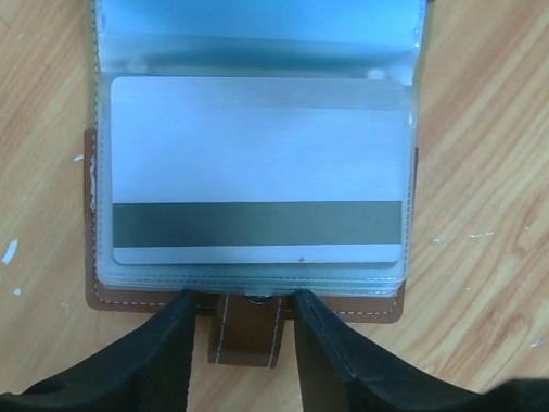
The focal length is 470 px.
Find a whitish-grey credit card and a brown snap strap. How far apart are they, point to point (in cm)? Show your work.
Whitish-grey credit card: at (257, 167), depth ≈ 13.6 cm
Brown snap strap: at (246, 332), depth ≈ 14.6 cm
Gap in the image plane ≈ 4.9 cm
Depth gap = 14.6 - 13.6 = 1.0 cm
Straight-line distance = sqrt(gap in the image plane^2 + depth gap^2) = sqrt(4.9^2 + 1.0^2) = 5.0 cm
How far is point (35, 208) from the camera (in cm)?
14.9
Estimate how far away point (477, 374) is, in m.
0.17
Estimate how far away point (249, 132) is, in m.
0.13
